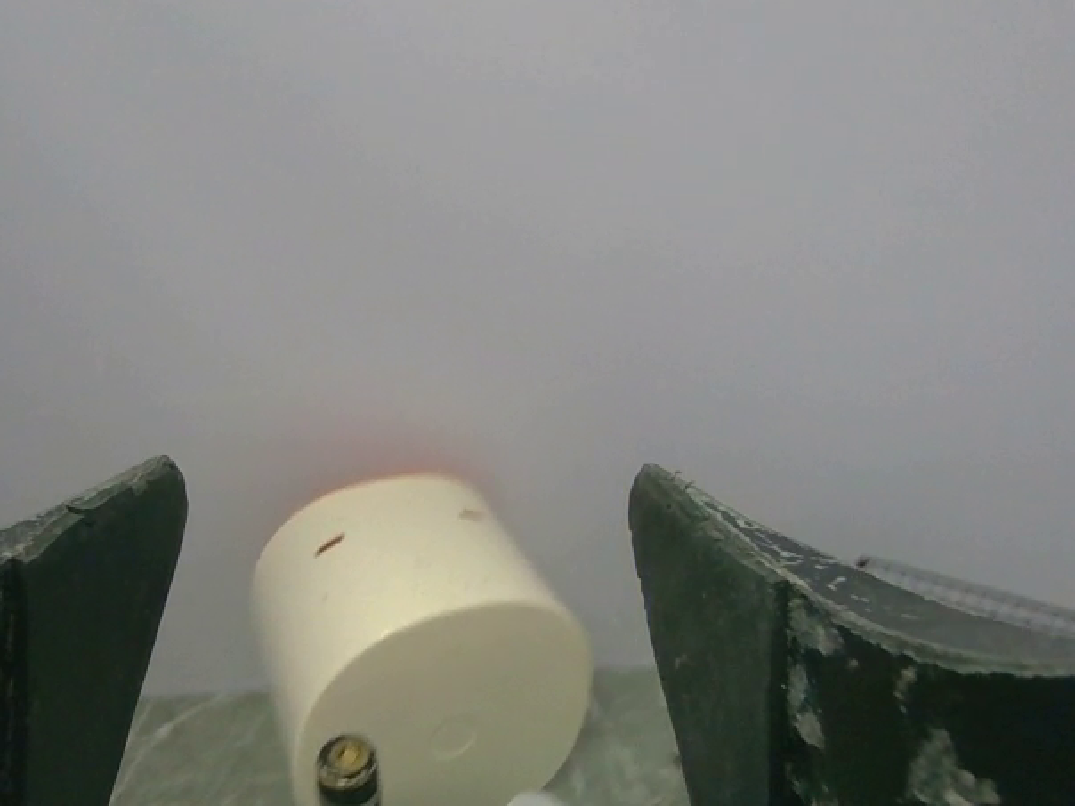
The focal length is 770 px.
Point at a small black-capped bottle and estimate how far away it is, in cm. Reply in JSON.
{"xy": [346, 757], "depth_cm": 35.3}
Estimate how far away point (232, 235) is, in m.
0.59
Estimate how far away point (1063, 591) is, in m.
0.81
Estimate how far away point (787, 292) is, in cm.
65.3
